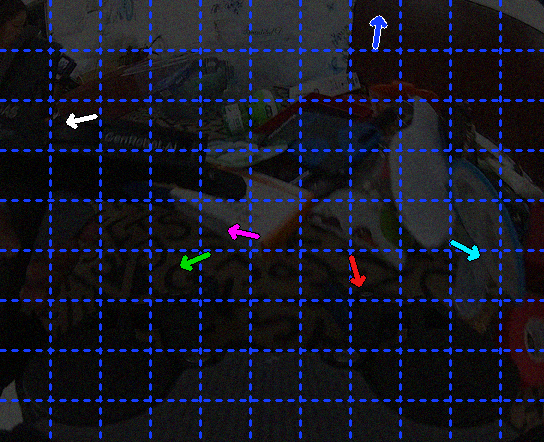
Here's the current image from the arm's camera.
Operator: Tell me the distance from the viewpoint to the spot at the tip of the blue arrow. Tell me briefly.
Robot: That's 29.0 centimeters.
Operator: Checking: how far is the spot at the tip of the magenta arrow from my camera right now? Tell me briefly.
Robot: Looks like 18.6 centimeters.
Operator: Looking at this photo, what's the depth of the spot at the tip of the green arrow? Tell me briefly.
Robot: Roughly 17.8 centimeters.
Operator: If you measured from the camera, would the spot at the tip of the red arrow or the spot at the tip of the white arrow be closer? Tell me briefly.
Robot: The closer one is the spot at the tip of the white arrow.
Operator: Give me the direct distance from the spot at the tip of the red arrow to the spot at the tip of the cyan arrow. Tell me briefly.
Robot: They're about 10.1 centimeters apart.
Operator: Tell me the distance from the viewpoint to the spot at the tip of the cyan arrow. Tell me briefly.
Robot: 14.7 centimeters or so.
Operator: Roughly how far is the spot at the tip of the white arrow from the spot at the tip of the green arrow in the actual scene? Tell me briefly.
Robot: That's roughly 12.8 centimeters.
